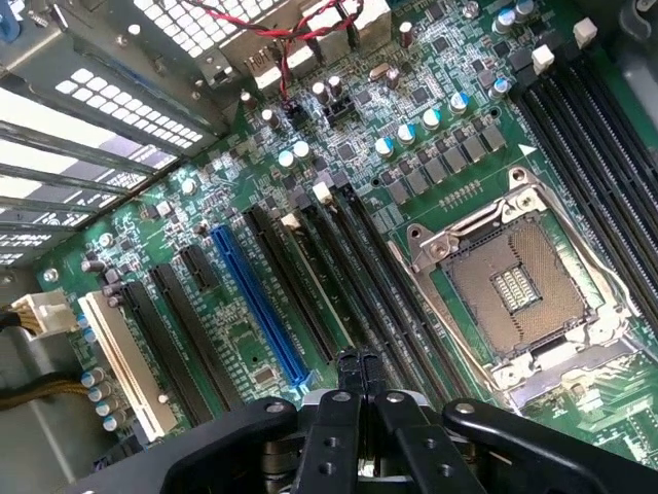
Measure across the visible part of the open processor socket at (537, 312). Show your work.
True span: about 8.6 cm
Edge pixels: (470, 213), (576, 368)
Span in pixels = sqrt((576 - 470)^2 + (368 - 213)^2) = 188 px
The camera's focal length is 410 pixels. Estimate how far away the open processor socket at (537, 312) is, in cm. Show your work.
Distance = focal length * true span / span in pixels = 410 * 8.6 / 188 = 18.8 cm
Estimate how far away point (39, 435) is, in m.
0.202
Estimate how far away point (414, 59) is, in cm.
20.3
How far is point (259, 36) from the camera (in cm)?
18.8
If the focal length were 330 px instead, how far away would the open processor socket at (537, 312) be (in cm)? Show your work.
Distance = focal length * true span / span in pixels = 330 * 8.6 / 188 = 15.1 cm
